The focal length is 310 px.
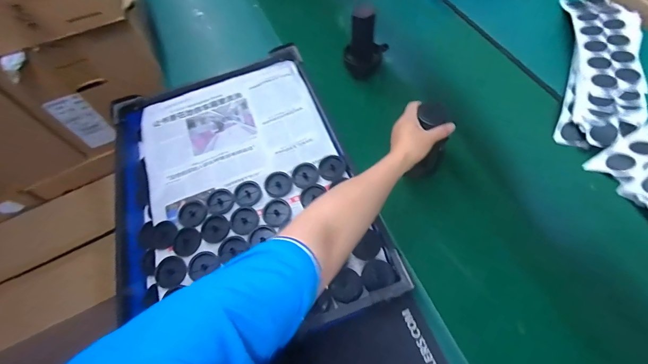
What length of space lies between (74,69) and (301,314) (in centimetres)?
80.0

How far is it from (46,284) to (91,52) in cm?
65.2

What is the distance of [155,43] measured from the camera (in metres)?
1.000

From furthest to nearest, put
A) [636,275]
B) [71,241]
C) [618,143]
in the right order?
1. [71,241]
2. [618,143]
3. [636,275]

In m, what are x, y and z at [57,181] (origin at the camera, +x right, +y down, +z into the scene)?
(-0.775, -0.002, 0.916)

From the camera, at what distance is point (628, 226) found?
1.906 feet

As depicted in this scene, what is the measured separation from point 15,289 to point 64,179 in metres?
0.314

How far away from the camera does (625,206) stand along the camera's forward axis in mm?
594

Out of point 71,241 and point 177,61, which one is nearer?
point 71,241

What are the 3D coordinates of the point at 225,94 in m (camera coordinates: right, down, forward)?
(-0.230, -0.204, 0.734)

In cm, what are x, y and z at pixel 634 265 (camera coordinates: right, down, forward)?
(55.6, 14.9, 56.3)

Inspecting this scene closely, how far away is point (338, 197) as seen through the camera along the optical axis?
384mm

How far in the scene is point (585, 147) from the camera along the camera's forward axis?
65.2 cm

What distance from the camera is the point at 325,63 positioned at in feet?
6.704

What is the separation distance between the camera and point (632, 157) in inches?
24.29

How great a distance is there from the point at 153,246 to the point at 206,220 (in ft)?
0.347

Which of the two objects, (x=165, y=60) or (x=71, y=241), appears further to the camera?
(x=165, y=60)

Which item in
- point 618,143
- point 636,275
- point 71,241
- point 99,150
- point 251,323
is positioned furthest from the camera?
point 99,150

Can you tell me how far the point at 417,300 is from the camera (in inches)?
20.99

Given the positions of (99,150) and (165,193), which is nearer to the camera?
(165,193)

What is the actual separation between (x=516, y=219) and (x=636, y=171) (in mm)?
225

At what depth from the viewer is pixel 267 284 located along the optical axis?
0.798 feet

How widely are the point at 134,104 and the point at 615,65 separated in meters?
1.082
